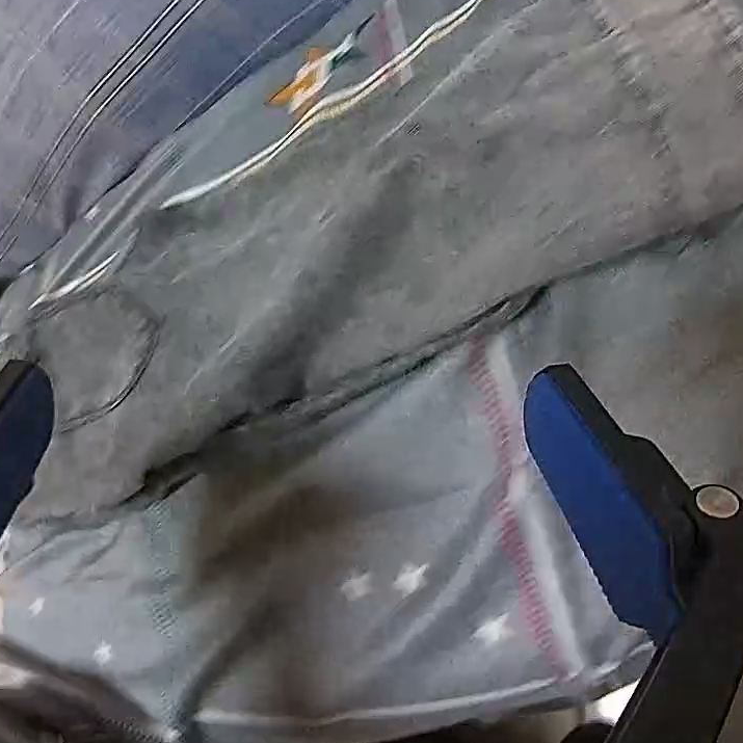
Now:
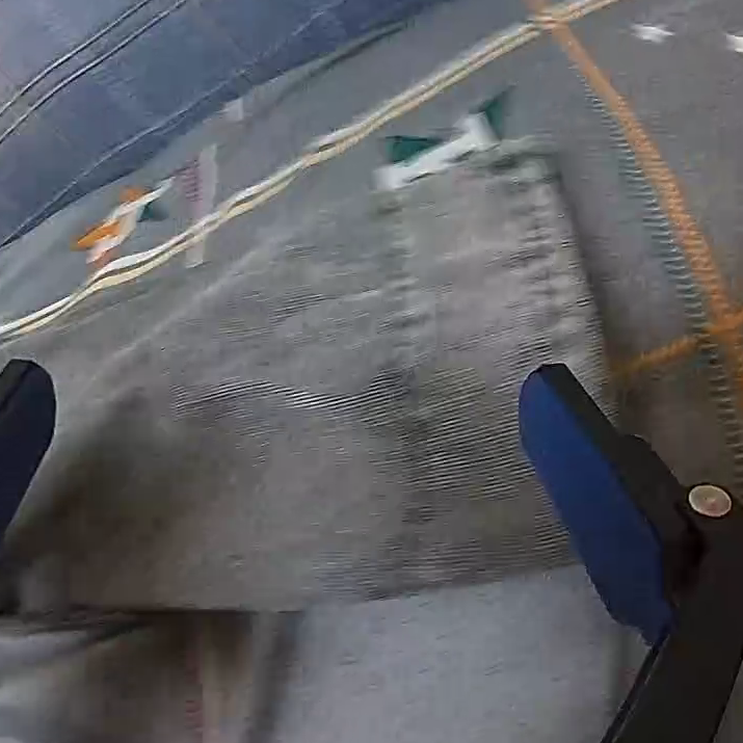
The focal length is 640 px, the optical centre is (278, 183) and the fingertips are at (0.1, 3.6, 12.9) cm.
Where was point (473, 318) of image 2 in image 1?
[670, 44]
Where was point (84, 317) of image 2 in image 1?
[315, 140]
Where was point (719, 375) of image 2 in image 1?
out of view
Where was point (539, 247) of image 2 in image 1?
out of view
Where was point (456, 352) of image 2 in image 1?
[665, 64]
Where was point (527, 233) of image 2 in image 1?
out of view
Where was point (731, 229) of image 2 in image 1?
out of view
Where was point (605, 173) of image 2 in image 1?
out of view
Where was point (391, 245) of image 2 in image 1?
[593, 17]
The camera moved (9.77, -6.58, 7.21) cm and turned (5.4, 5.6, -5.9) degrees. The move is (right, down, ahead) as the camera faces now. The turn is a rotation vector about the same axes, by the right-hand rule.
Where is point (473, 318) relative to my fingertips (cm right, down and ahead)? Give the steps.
Same point in image 1: (670, 44)
Lens distortion: too large to triangulate
Estimated depth ≈ 20.0 cm
Right of the camera ≈ 6.4 cm
Down from the camera ≈ 4.4 cm
From the fingertips = (right, down, depth) - fingertips = (6.4, 4.4, 20.0) - (0.1, 3.6, 12.9) = (6.3, 0.8, 7.1) cm
Would the fingertips close on that exact spot? no
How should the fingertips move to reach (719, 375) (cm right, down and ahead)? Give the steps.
Same point in image 1: out of view, so can't triangulate
Estimated depth ≈ 17.0 cm
Right of the camera ≈ 14.8 cm
Down from the camera ≈ 6.5 cm
From the fingertips = (right, down, depth) - fingertips = (14.8, 6.5, 17.0) - (0.1, 3.6, 12.9) = (14.7, 2.9, 4.1) cm
Would the fingertips close on that exact spot? no
